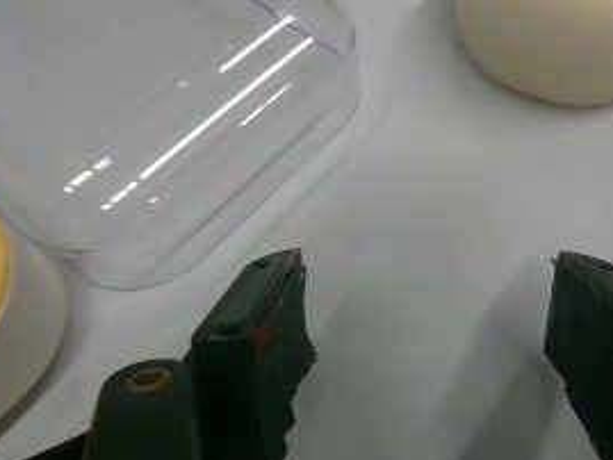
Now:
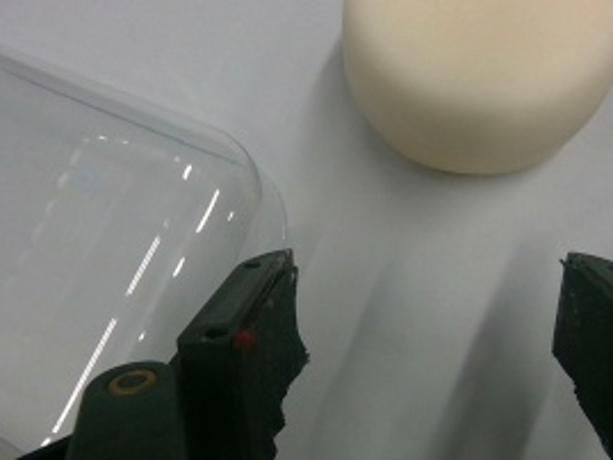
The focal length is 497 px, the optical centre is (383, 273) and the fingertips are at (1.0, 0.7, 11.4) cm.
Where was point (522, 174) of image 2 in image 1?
[603, 110]
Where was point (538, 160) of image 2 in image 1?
out of view
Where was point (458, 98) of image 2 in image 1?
out of view
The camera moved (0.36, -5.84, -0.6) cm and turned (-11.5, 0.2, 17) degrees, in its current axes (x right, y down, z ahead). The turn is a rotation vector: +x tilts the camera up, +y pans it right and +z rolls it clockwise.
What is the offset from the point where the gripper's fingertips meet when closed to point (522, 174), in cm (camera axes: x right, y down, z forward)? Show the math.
Same point in image 1: (603, 110)
Lens distortion: small
With the camera's turn undone = (603, 110) rotated by (11.5, -0.2, -17) degrees = (545, -74)
Shift in y = -74 - 174 = -248 px
Pixels from centre = -74 - 273 = -347 px
Depth = (focal length * move down - pixels from centre * move ahead) / shift = (497 * (-5.84) - (-347) * (-0.6)) / (-248) = (-2902.48 - 208.2) / (-248) = -3110.68 / (-248) = 12.5 cm
Right of the camera = (x - centre x) * depth / focal length = (522 - 383) * 12.5 / 497 = 3.5 cm
Down from the camera = (y - centre y) * depth / focal length = (174 - 273) * 12.5 / 497 = -2.5 cm
Offset = (right, down, depth) - fingertips = (3.5, -2.5, 12.5) - (1.0, 0.7, 11.4) = (2.5, -3.2, 1.1) cm
Is that point where the fingertips would close? no
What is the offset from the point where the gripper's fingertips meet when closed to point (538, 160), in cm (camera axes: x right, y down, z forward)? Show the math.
Same point in image 1: out of view, so can't triangulate
Depth ≈ 12.3 cm
Right of the camera = (x - centre x) * depth / focal length = (538 - 383) * 12.3 / 497 = 3.8 cm
Down from the camera = (y - centre y) * depth / focal length = (160 - 273) * 12.3 / 497 = -2.8 cm
Offset = (right, down, depth) - fingertips = (3.8, -2.8, 12.3) - (1.0, 0.7, 11.4) = (2.8, -3.5, 0.9) cm
Is that point where the fingertips would close? no
